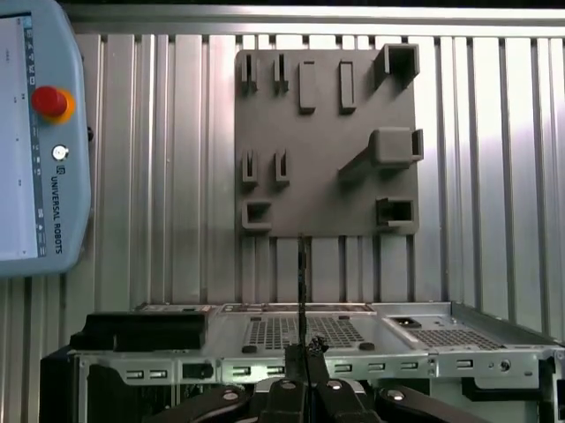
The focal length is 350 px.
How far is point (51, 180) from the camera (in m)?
0.356
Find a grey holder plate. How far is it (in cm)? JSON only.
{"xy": [319, 112], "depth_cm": 40.2}
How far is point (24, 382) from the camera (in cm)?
38.7
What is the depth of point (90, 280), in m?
0.394
